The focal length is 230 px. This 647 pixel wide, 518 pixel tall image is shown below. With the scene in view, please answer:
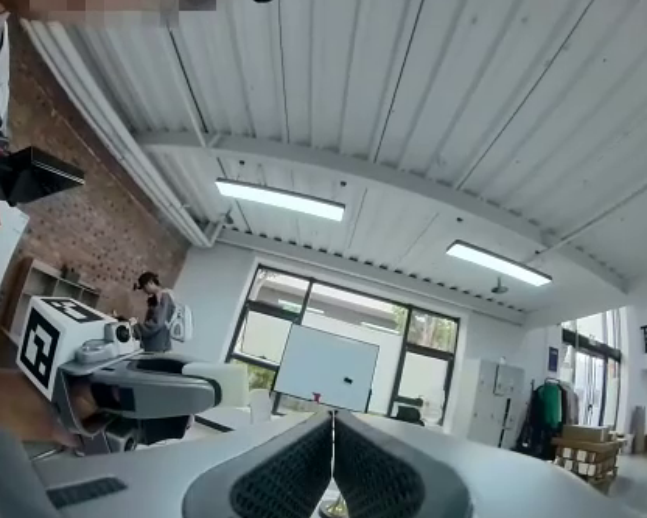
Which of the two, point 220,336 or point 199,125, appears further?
point 220,336

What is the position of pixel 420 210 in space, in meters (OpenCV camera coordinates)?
(0.950, -0.493, 2.232)

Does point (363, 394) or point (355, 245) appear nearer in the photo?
point (363, 394)

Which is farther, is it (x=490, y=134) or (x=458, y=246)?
(x=458, y=246)

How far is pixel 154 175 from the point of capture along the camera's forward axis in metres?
2.118

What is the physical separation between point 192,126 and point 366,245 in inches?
93.94

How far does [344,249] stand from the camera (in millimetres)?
3402

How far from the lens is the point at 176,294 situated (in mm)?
3392

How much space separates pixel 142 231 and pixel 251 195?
5.549ft

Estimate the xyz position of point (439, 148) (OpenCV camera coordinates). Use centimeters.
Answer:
(83.9, -83.8, 159.2)

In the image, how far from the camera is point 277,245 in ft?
11.942

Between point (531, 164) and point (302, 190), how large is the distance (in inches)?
80.59

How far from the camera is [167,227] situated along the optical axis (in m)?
3.046

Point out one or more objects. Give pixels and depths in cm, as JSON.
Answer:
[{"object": "small brass dish", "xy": [338, 515], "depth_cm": 51.8}]

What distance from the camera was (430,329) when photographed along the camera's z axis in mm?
3549

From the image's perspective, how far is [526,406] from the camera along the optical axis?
8.014 feet

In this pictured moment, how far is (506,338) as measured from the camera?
3.269m

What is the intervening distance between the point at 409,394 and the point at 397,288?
1.703 meters
